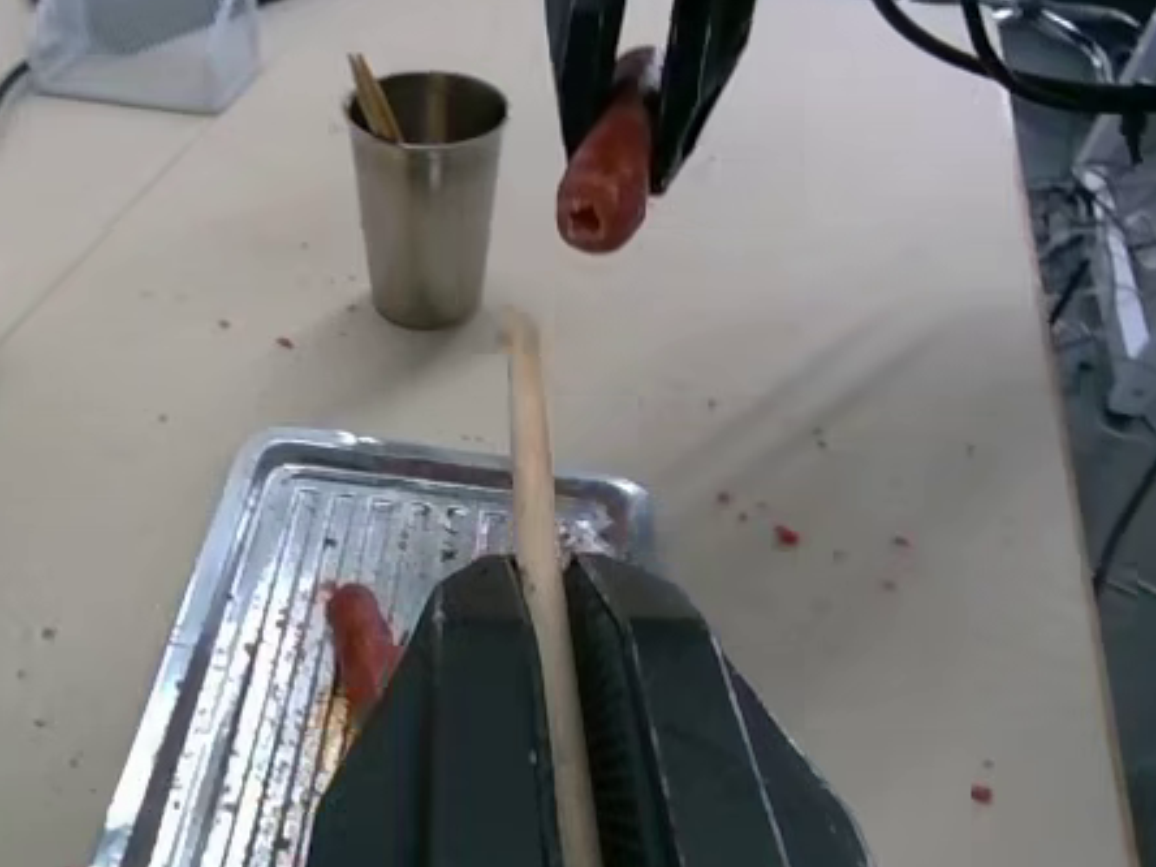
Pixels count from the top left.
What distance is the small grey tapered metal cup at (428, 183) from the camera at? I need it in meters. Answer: Depth: 0.359m.
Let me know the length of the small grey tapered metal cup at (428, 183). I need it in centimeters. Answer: It's about 9.3cm long.
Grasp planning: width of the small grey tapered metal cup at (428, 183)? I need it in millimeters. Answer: I'd estimate 49mm.
